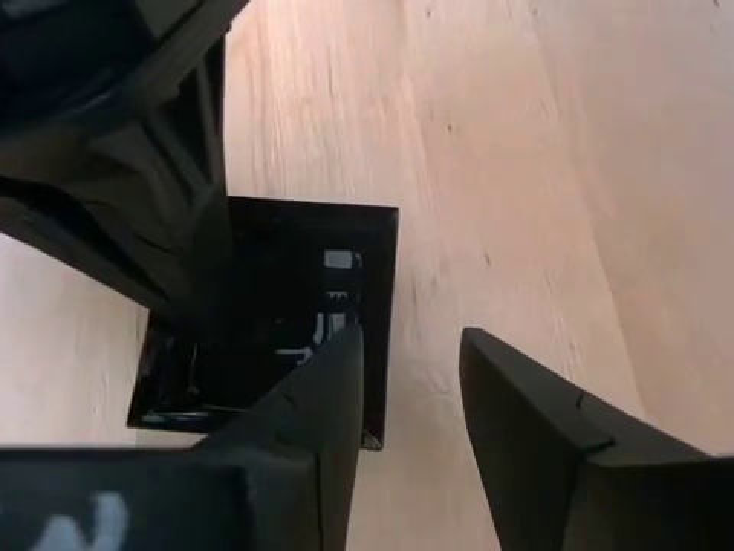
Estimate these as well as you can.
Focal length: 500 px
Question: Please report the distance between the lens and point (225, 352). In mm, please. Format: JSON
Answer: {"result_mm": 135}

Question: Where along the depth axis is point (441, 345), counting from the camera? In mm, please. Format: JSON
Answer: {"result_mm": 146}

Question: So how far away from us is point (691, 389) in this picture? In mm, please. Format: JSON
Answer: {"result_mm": 142}

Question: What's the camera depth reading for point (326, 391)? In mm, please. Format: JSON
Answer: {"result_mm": 74}

